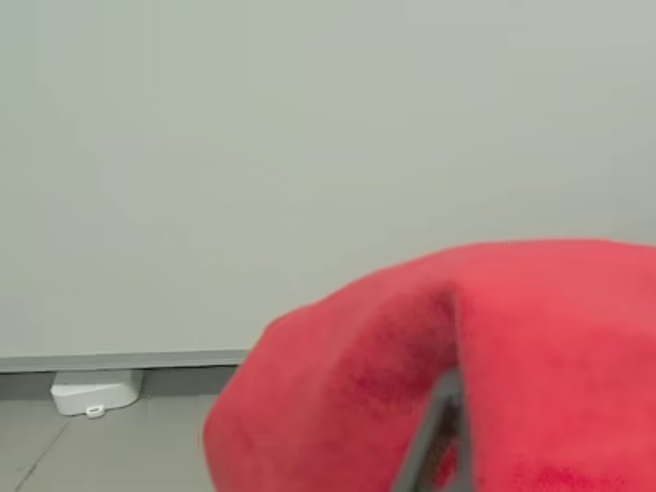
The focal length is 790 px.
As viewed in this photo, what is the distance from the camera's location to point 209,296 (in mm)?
883

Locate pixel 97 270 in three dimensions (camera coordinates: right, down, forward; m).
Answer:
(-0.235, 0.030, 0.894)

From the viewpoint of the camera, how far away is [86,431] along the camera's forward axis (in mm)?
962

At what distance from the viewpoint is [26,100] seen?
80.7 centimetres

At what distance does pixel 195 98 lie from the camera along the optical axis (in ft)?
2.534

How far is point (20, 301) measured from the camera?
93.5 cm

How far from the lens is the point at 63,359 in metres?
0.970

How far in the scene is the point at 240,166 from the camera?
797mm

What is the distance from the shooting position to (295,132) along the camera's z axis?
0.767m

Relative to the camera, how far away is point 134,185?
2.730ft

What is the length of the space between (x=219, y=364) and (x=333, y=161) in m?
0.290

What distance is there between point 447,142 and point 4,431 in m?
0.630

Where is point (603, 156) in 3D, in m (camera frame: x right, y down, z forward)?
(0.254, -0.086, 0.712)

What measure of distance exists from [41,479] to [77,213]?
29.6 cm

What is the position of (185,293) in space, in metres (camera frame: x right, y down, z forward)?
(-0.147, 0.053, 0.887)
